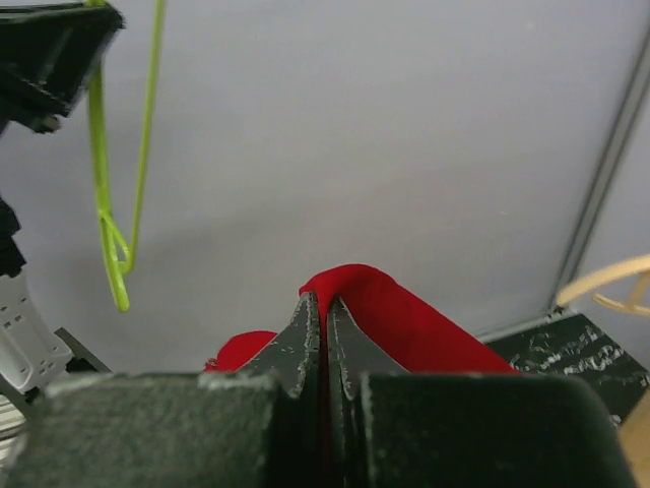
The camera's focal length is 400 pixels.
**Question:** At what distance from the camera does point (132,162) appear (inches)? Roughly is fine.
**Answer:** The depth is 19 inches.

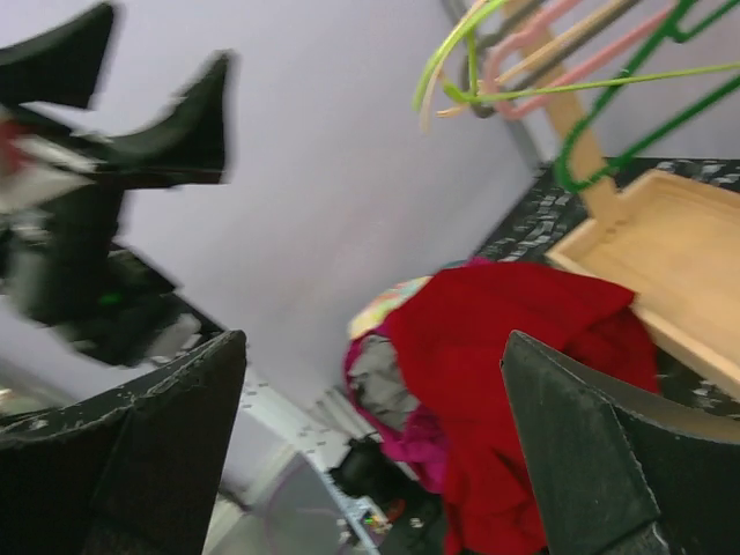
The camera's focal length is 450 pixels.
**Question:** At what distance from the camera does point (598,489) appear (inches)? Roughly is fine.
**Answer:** The depth is 3 inches.

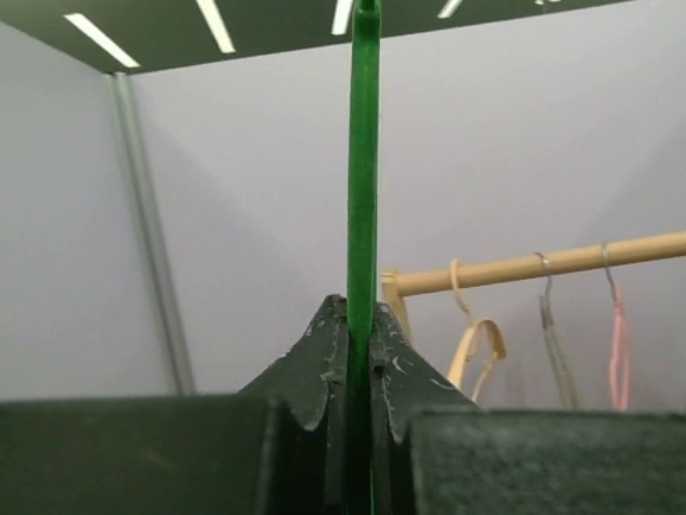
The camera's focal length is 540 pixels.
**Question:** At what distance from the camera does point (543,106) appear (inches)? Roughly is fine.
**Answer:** The depth is 34 inches.

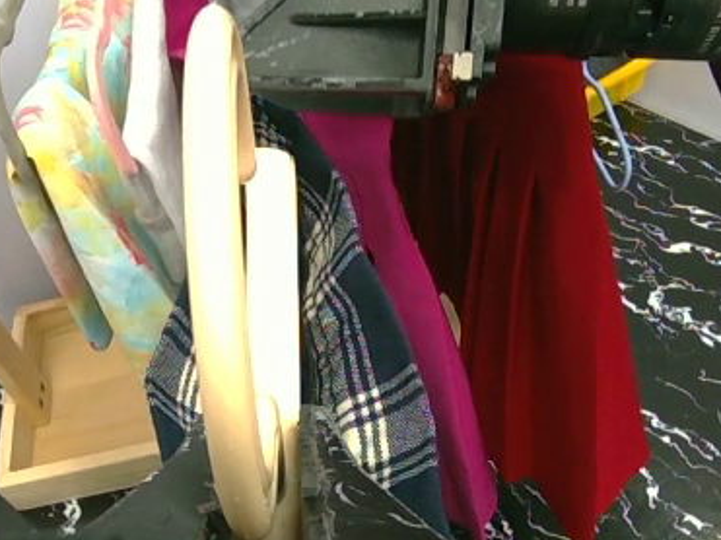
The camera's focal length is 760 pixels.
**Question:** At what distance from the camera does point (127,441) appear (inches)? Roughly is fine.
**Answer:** The depth is 30 inches.

